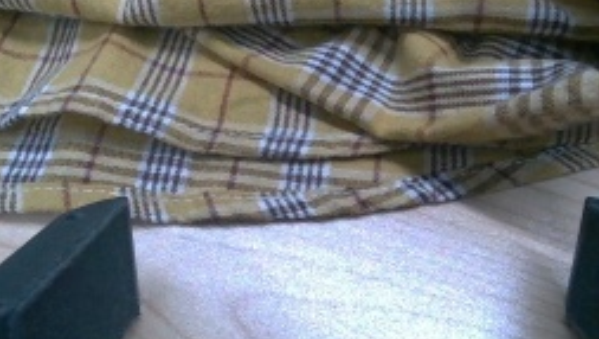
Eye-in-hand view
1. Estimate the camera's range to the point at x=159, y=285. I need it in centimeters.
11.5
2. please estimate depth for the point at x=226, y=167
I need it in centimeters.
12.2
3. Measure how far the point at x=562, y=245 and the point at x=571, y=197 are from each other. I need it in centimeters.
1.3
4. How far from the point at x=353, y=254 is the point at x=555, y=8, in centimeters?
7.6
5. Say the depth of the point at x=555, y=8. I need it in centimeters.
12.3
6. From the camera, how far is the point at x=353, y=254, in centimeters?
11.6
7. How far back from the lens is the point at x=351, y=254, in centimeters?
11.6
